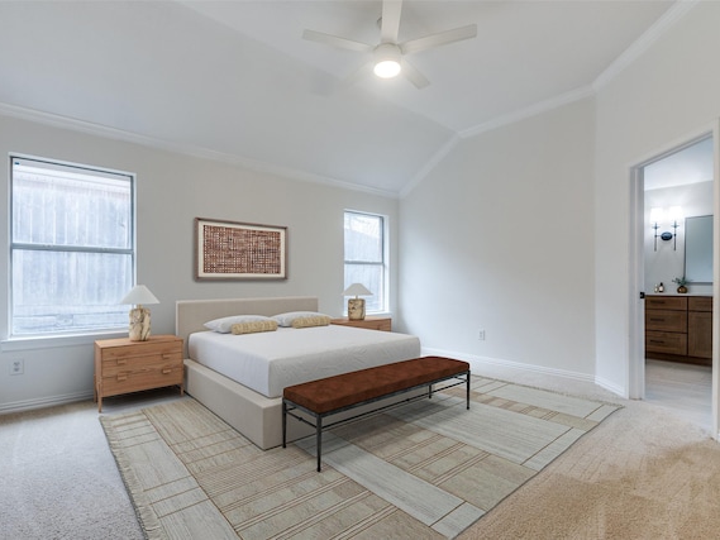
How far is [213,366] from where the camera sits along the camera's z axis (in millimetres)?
3548

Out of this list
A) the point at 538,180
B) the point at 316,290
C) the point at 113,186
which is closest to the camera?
the point at 113,186

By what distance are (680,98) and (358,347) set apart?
334cm

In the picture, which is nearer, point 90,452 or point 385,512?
point 385,512

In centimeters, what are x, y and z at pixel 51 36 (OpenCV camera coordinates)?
(-241, -182, 292)

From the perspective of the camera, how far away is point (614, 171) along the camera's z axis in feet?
13.0

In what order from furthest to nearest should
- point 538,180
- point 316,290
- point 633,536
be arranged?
1. point 316,290
2. point 538,180
3. point 633,536

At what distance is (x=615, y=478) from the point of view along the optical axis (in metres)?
2.20

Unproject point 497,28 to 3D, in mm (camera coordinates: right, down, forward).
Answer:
(1220, -2143, 3360)

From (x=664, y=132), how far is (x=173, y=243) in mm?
4879

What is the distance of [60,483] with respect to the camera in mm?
2168

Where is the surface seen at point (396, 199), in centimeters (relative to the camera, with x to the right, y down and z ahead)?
(63, -123, 657)

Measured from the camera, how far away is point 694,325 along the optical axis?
16.7 feet

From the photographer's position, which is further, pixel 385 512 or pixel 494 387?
pixel 494 387

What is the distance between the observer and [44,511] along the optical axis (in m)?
1.91

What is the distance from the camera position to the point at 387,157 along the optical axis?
5.63 metres

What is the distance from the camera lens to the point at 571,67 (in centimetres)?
391

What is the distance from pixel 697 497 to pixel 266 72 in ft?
14.9

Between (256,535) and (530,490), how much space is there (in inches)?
57.4

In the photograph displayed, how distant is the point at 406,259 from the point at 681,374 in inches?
152

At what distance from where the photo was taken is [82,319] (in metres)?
3.75

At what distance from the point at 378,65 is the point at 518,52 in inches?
63.1

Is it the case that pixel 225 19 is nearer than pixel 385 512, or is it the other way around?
pixel 385 512
